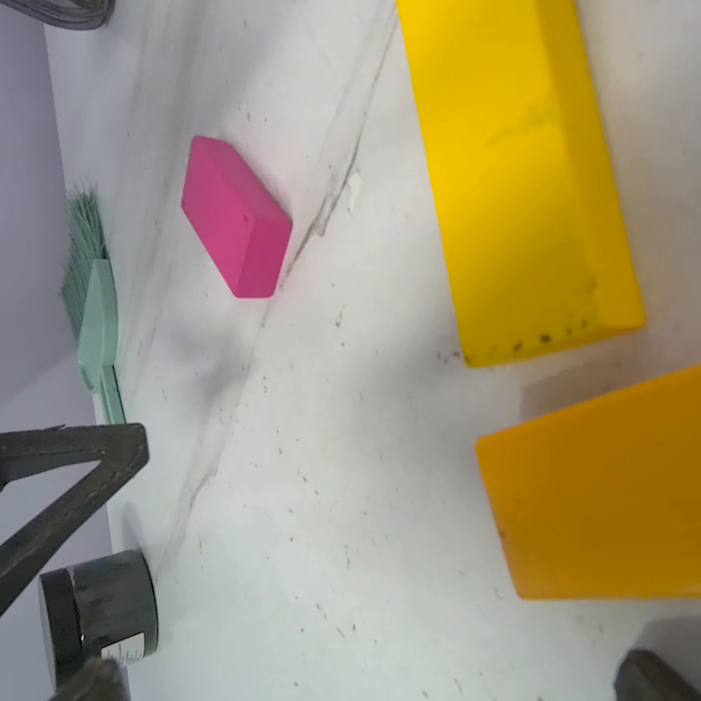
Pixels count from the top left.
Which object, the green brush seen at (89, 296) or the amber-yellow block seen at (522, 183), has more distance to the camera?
I think the green brush.
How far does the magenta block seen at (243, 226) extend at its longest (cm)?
Roughly 6.2 cm at its longest.
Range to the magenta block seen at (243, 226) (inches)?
6.9 in, roughly.
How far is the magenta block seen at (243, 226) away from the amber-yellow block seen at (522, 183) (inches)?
Estimated: 4.3 in.
